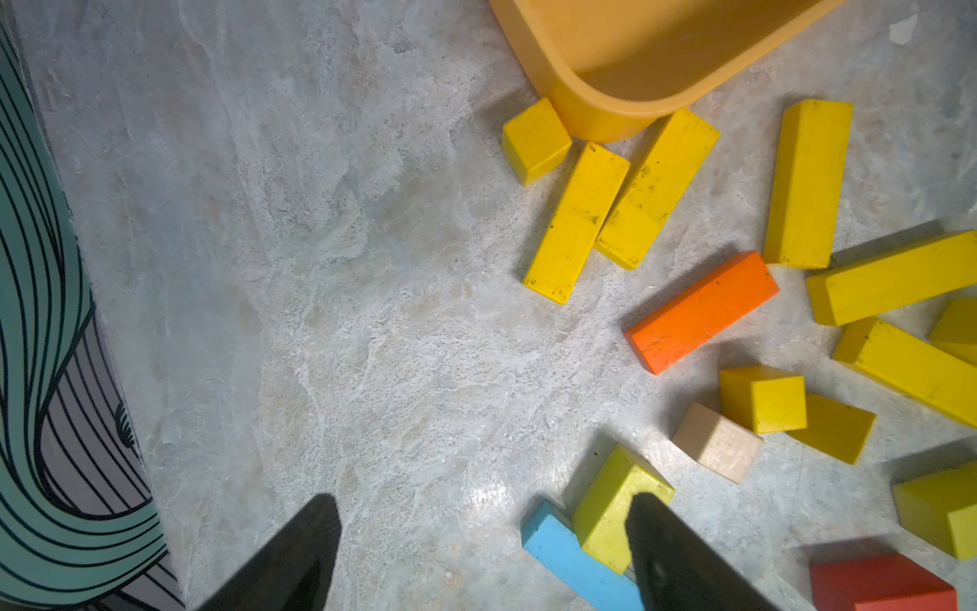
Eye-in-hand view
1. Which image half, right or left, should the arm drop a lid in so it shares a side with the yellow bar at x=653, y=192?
Right
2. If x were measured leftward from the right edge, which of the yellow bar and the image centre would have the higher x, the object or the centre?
The centre
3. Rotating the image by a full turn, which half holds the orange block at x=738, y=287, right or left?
Right
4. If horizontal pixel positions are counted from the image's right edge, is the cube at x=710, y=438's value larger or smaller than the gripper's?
Smaller
